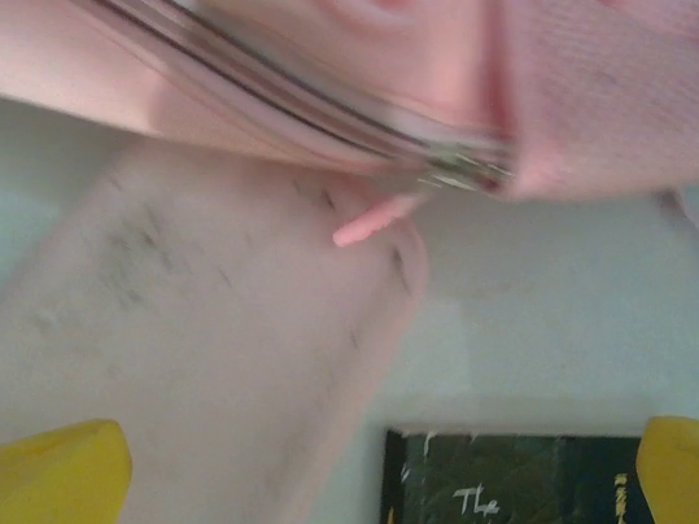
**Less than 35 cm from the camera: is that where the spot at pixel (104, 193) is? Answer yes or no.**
yes

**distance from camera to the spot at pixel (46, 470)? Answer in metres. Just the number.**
0.076

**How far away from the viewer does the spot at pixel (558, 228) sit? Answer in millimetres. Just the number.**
215

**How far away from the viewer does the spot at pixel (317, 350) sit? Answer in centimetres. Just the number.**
16.5

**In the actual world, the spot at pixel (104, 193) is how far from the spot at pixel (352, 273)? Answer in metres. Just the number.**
0.079

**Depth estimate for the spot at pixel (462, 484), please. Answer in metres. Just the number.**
0.165

